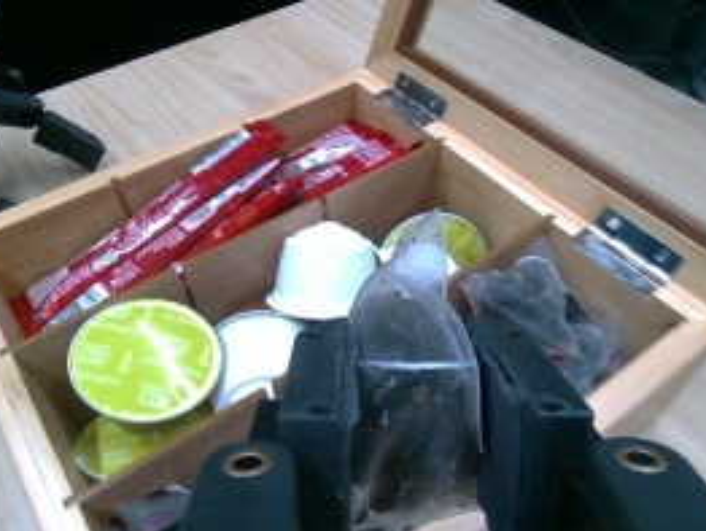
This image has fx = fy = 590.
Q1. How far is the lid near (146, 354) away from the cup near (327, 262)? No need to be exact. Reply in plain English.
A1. Looks like 8 centimeters.

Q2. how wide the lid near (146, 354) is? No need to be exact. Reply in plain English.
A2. My estimate is 5 centimeters.

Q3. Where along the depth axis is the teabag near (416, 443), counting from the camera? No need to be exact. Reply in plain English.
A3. It's 9 centimeters away.

